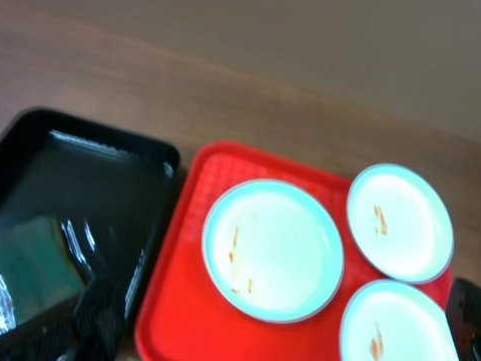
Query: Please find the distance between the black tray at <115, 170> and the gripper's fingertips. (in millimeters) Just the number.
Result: 384
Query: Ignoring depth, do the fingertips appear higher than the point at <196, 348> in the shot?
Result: yes
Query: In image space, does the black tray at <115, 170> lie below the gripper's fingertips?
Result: no
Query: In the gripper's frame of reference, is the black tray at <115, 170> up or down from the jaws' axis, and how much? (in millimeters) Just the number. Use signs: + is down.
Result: 97
